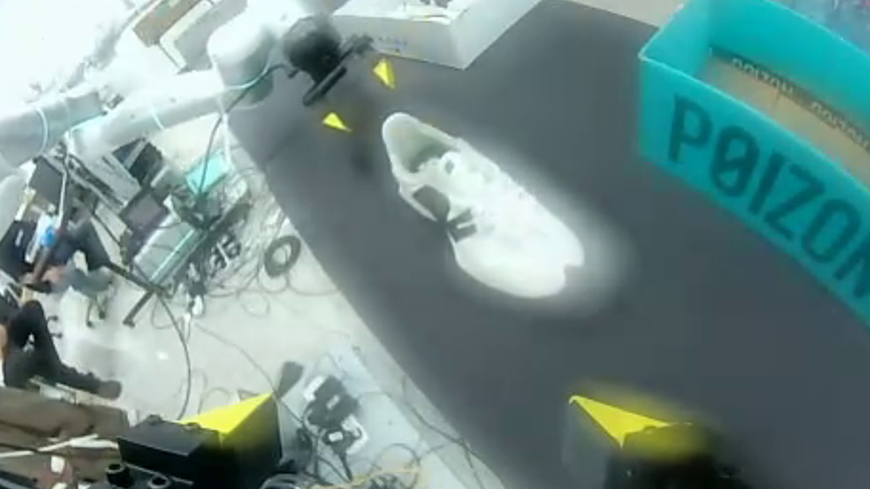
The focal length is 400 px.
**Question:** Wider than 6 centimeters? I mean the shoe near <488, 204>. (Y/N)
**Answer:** Y

